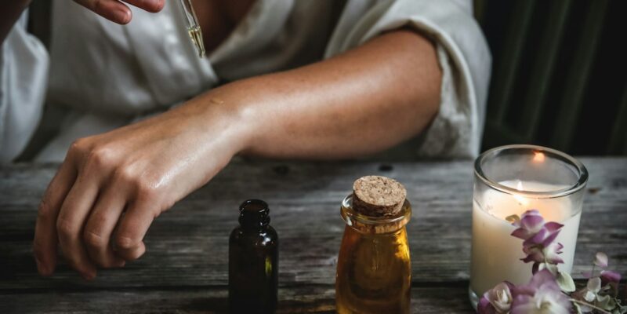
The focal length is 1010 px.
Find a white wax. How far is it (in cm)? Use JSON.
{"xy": [509, 247], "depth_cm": 58.6}
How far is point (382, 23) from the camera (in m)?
0.79
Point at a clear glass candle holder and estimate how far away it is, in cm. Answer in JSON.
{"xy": [517, 196], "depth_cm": 57.5}
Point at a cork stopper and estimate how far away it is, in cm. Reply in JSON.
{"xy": [378, 196], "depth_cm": 56.5}
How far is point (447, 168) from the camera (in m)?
0.78
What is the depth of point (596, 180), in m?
0.76
